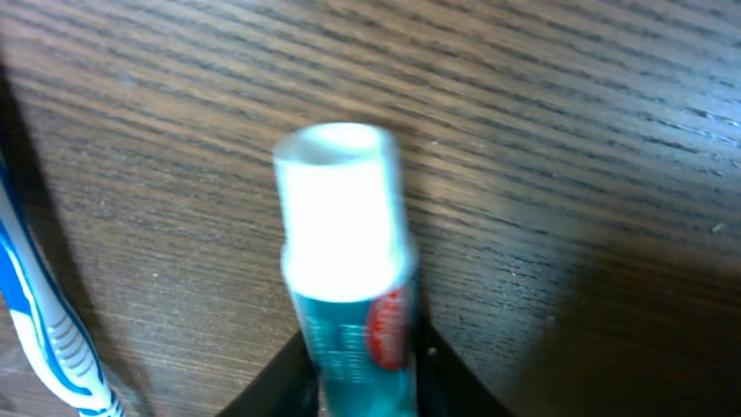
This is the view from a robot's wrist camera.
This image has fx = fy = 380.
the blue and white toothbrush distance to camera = 3.7 inches
